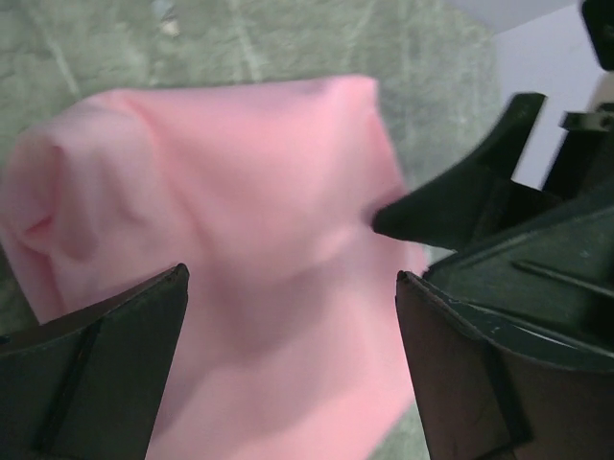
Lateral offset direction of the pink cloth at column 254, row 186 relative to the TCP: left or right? Left
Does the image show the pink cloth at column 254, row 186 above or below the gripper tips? Above
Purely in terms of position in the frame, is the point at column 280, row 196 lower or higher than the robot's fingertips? Higher
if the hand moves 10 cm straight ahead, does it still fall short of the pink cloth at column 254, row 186 No
